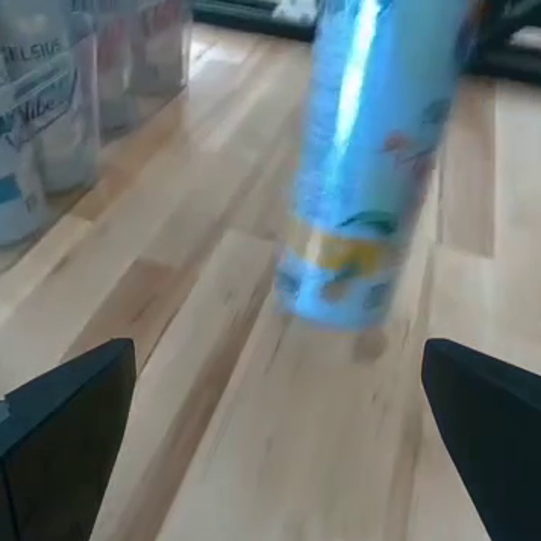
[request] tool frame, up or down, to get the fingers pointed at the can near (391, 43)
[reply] Up
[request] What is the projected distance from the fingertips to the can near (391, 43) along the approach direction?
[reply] 0.085 m
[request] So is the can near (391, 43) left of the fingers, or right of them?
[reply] Right
